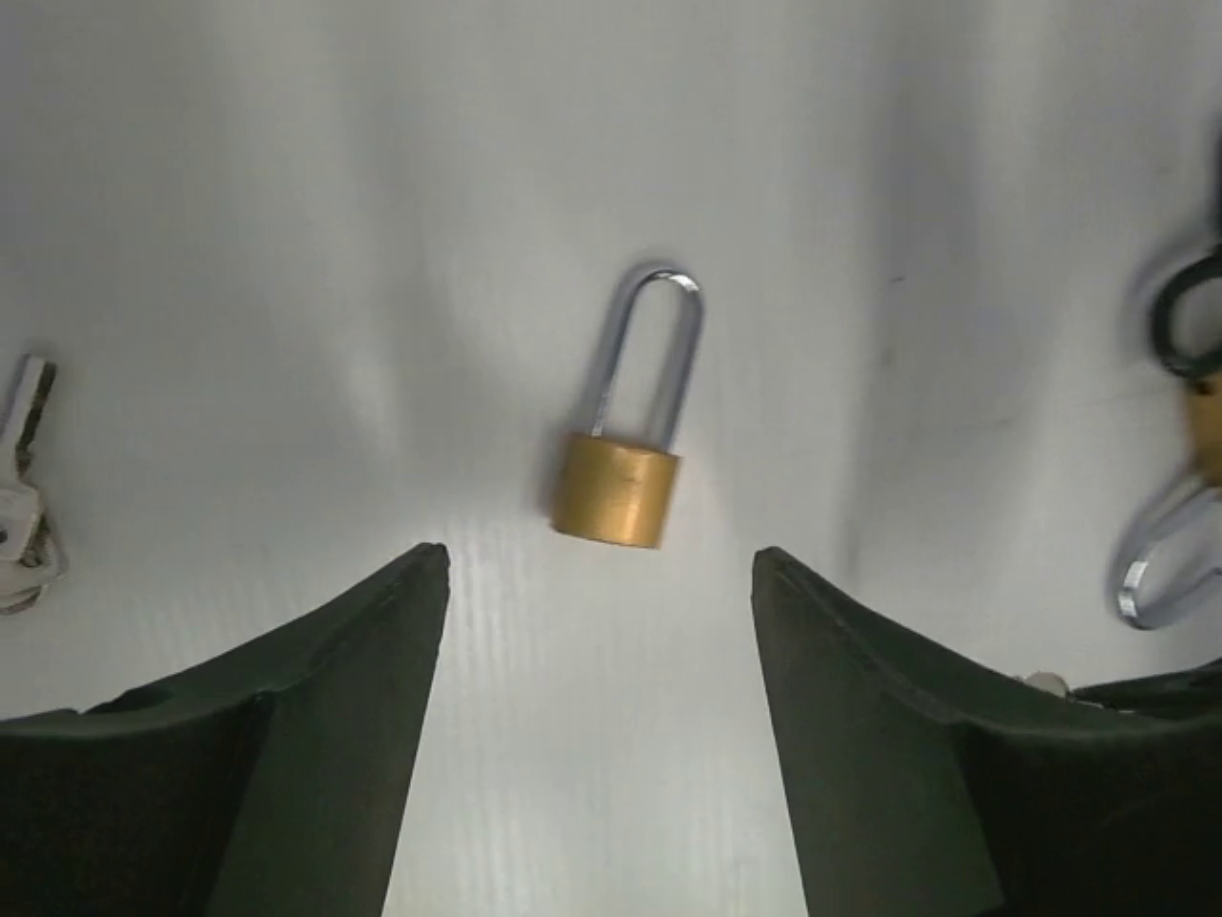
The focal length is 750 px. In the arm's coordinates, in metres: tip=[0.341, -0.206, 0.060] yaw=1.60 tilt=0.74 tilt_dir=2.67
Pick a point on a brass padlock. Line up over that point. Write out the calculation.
Brass padlock: at (613, 495)
Spot straight below the gripper: (520, 496)
Error right in the picture ≈ 0.021 m
Error up in the picture ≈ 0.001 m
Picture right, in the arm's axes = (cos(yaw), sin(yaw)) = (cos(1.60), sin(1.60)) = (-0.029, 1.000)
Picture up, in the arm's axes = (-sin(yaw), cos(yaw)) = (-1.000, -0.029)
Move = error right × picture right + error up × picture up = 0.021 × (-0.029, 1.000) + 0.001 × (-1.000, -0.029) = (-0.002, 0.021) m
Goal = tip + move = (0.341, -0.206) + (-0.002, 0.021) = (0.339, -0.185) m
Distance to move = √((-0.002)² + 0.021²) = 0.021 m
Lined up to begin with (within 0.02 m)? 0.021 ≥ 0.02, so no
